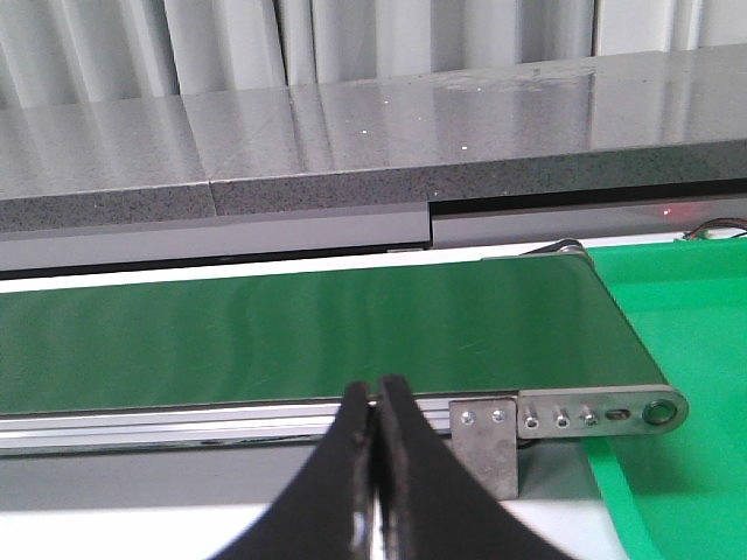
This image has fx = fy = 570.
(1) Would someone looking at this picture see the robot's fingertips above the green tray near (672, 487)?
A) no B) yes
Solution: B)
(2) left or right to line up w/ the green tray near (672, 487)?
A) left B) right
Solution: B)
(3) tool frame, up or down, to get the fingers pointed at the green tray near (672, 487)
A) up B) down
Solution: B)
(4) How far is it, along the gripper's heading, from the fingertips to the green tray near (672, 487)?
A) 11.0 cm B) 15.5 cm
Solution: B)
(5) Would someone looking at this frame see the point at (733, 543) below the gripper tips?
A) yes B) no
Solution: A)
